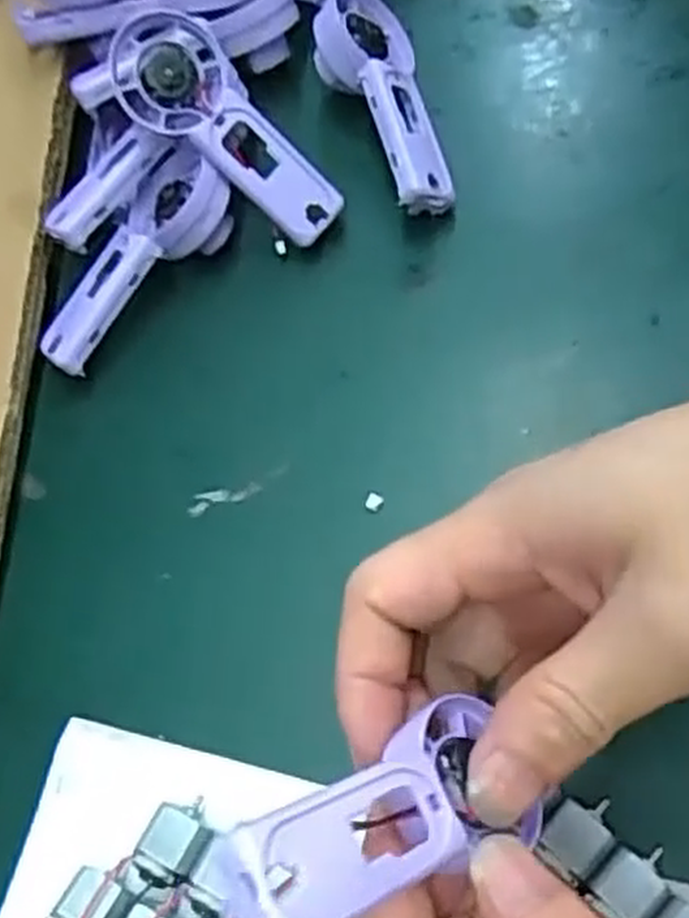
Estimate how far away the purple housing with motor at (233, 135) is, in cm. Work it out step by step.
Opposite edges: (131, 19), (311, 247)
Real span ≈ 10.7 cm
Apparent span = √((311 − 131)² + (247 − 19)²) = 290 px
Focal length ≈ 980 px
Distance from the camera = focal length × real span ÷ apparent span = 980 × 10.7 ÷ 290 = 36.2 cm
